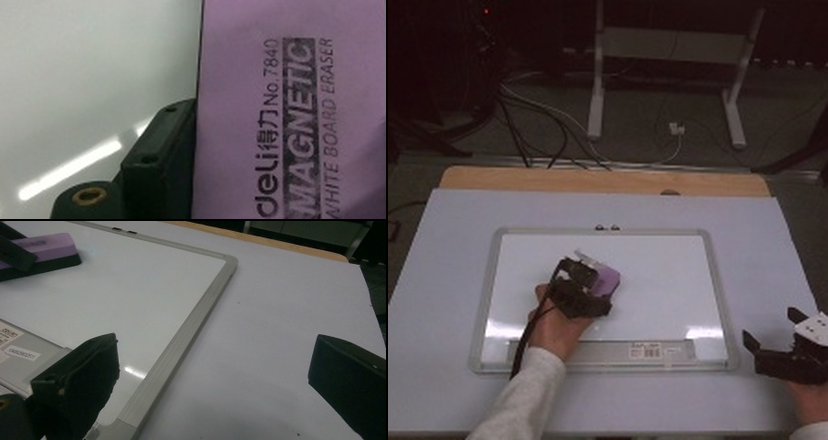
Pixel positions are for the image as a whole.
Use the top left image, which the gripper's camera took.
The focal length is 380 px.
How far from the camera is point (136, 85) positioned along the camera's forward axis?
0.131m

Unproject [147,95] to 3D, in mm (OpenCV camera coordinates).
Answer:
(-14, -5, 129)

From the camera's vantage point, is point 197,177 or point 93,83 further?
point 93,83

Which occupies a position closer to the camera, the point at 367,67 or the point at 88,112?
the point at 367,67

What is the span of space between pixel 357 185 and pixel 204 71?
0.141 feet

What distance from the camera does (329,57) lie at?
0.278 ft

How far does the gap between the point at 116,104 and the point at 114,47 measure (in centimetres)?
2.1

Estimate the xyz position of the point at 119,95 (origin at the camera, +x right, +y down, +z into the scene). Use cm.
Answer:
(-2.4, -0.5, 13.1)

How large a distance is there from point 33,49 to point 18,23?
1.3cm

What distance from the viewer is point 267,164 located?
7.9 centimetres

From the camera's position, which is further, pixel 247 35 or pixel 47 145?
pixel 47 145

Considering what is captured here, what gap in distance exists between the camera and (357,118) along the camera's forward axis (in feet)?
0.260

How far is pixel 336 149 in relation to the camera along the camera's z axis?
7.8cm

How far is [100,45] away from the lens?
0.138 meters

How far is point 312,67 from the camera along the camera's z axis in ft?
0.277

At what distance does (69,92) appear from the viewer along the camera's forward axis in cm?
13.4

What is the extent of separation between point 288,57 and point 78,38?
8.3 centimetres
